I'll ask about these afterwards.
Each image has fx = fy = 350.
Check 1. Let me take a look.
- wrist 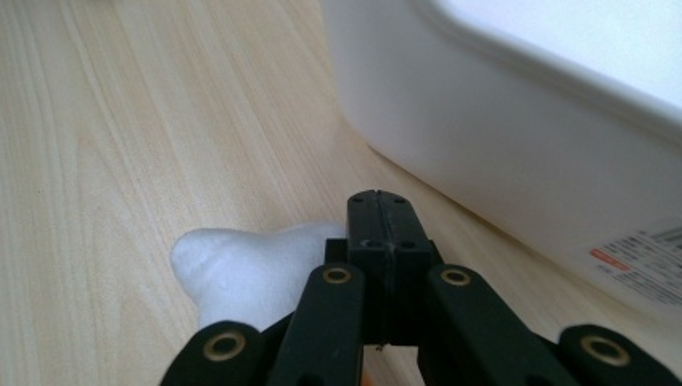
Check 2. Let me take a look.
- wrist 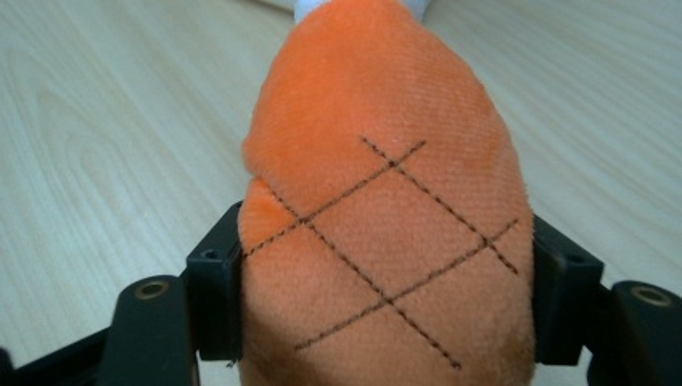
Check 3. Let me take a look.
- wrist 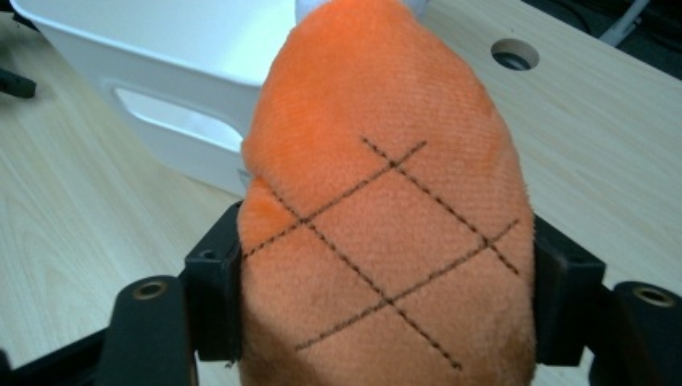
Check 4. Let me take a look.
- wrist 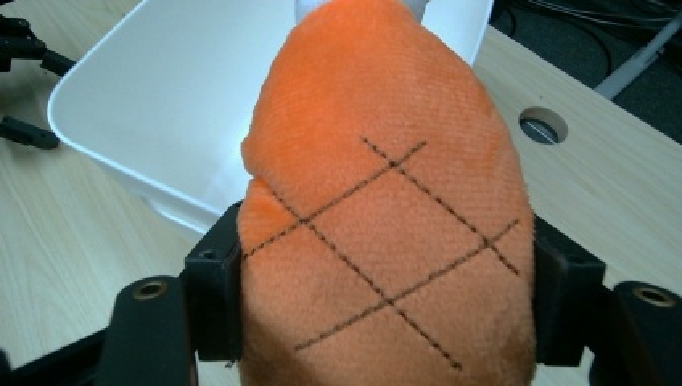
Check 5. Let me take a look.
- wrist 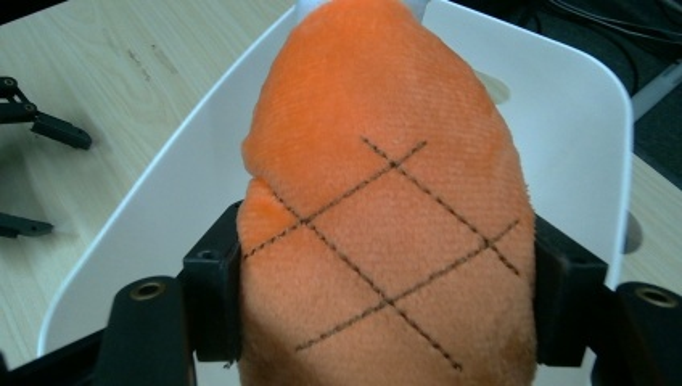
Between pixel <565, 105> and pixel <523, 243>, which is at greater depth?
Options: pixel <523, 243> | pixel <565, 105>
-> pixel <565, 105>
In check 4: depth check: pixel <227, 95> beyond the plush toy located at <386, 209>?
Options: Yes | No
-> Yes
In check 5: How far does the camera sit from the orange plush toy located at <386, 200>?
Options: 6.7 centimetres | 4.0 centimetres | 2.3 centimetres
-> 6.7 centimetres
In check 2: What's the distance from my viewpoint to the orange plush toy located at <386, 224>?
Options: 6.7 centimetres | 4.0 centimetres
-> 6.7 centimetres
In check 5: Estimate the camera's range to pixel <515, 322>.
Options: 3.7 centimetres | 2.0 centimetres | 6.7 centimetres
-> 6.7 centimetres
